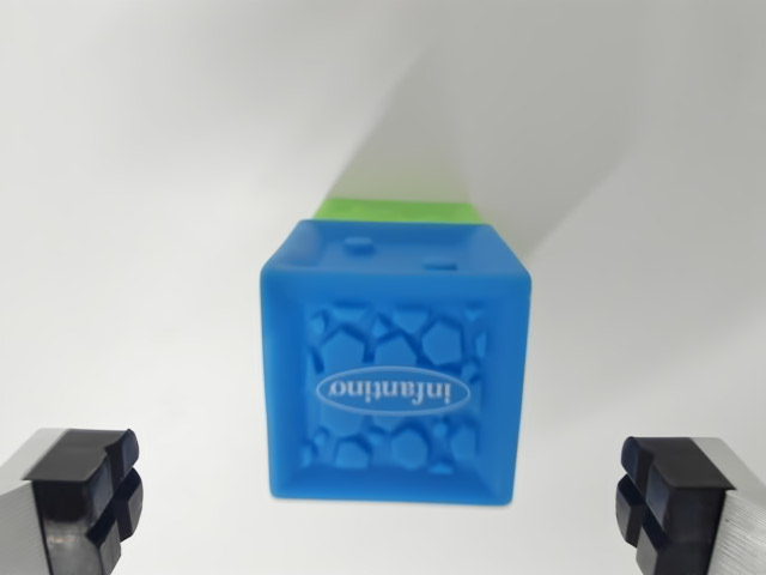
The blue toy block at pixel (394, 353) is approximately 2 inches in width.
